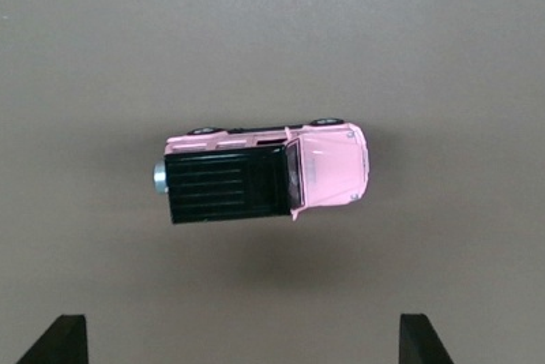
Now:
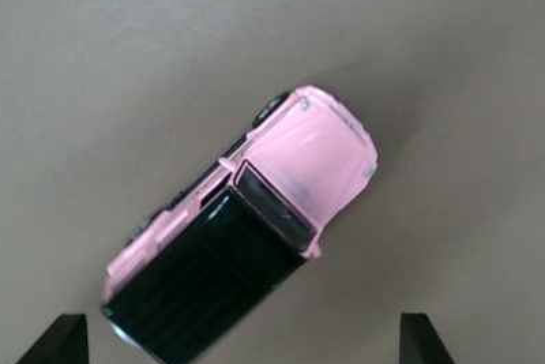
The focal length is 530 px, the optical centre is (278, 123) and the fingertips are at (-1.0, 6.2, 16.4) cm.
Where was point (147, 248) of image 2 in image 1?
[208, 143]
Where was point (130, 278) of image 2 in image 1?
[189, 151]
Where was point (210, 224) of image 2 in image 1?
[259, 156]
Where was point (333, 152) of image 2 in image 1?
[344, 170]
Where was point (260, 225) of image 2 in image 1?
[283, 178]
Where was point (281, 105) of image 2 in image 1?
[336, 125]
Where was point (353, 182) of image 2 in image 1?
[341, 195]
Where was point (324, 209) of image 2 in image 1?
[315, 197]
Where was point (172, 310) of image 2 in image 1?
[201, 186]
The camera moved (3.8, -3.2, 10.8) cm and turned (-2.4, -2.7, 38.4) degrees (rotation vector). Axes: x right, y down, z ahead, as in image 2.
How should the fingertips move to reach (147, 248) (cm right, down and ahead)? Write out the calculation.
In image 1: (208, 143)
Lens distortion: small
Without the rotation = (208, 143) rotated by (2.4, 2.7, -38.4) degrees = (252, 153)
Disparity in x = 252 - 147 = 105 px
Pixels from centre = 252 - 278 = -26 px
Depth = (focal length × move right - pixels from centre × move ahead) / disparity = (530 × 3.8 - (-26) × 10.8) / 105 = (2014 - (-280.8)) / 105 = 2294.8 / 105 = 21.9 cm
Right of the camera = (x - centre x) × depth / focal length = (147 - 278) × 21.9 / 530 = -5.4 cm
Down from the camera = (y - centre y) × depth / focal length = (248 - 123) × 21.9 / 530 = 5.2 cm
From the fingertips = (right, down, depth) - fingertips = (-5.4, 5.2, 21.9) - (-1.0, 6.2, 16.4) = (-4.4, -1.0, 5.5) cm
Is that point where the fingertips would close? no
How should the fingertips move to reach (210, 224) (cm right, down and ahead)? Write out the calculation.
In image 1: (259, 156)
Lens distortion: small
Without the rotation = (259, 156) rotated by (2.4, 2.7, -38.4) degrees = (300, 132)
Disparity in y = 132 - 224 = -92 px
Pixels from centre = 132 - 123 = 9 px
Depth = (focal length × move down - pixels from centre × move ahead) / disparity = (530 × (-3.2) - 9 × 10.8) / (-92) = (-1696 - 97.2) / (-92) = -1793.2 / (-92) = 19.5 cm
Right of the camera = (x - centre x) × depth / focal length = (210 - 278) × 19.5 / 530 = -2.5 cm
Down from the camera = (y - centre y) × depth / focal length = (224 - 123) × 19.5 / 530 = 3.7 cm
From the fingertips = (right, down, depth) - fingertips = (-2.5, 3.7, 19.5) - (-1.0, 6.2, 16.4) = (-1.5, -2.5, 3.1) cm
Is that point where the fingertips would close? no
